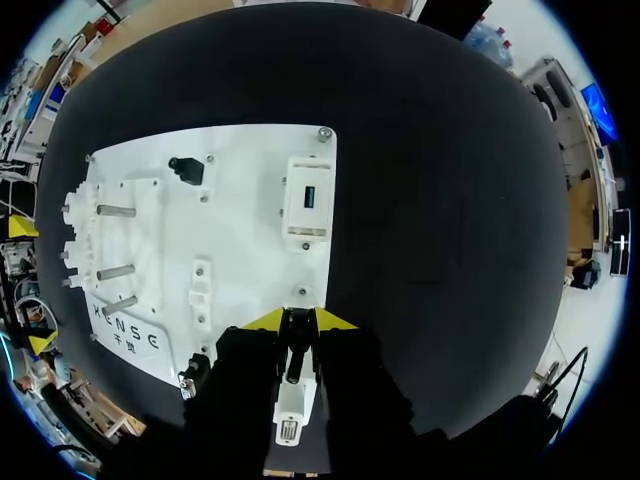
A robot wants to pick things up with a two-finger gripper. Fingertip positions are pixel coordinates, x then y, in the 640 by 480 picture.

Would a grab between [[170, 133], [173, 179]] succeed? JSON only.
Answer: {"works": false, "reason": "misses"}

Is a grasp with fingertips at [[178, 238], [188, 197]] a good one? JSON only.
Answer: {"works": false, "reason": "misses"}

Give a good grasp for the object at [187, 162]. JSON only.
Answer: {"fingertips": [[193, 199], [203, 150]]}

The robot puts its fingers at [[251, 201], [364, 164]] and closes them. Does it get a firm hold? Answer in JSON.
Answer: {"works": true}

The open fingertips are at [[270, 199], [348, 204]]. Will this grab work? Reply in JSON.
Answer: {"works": true}

